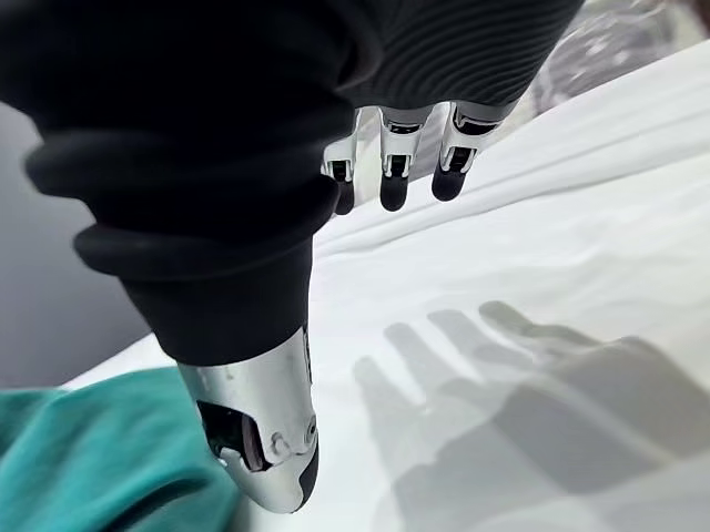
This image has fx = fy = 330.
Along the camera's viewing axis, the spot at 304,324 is 7.4 centimeters out.
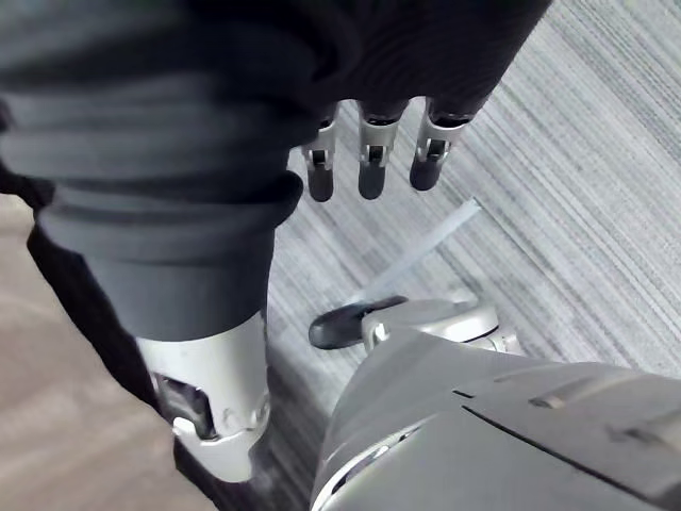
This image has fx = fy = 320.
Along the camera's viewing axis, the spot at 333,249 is 58.4 centimeters out.
